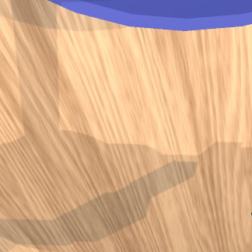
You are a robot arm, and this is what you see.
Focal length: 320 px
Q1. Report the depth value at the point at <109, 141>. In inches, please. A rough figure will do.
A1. 6 inches

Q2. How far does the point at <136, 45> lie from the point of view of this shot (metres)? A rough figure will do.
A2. 0.12 metres

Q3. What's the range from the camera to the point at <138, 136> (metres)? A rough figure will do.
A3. 0.15 metres

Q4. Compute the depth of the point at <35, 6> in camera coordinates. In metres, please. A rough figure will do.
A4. 0.11 metres

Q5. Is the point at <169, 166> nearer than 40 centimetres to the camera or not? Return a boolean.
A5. true

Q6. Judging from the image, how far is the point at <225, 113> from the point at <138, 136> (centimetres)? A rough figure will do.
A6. 4 centimetres

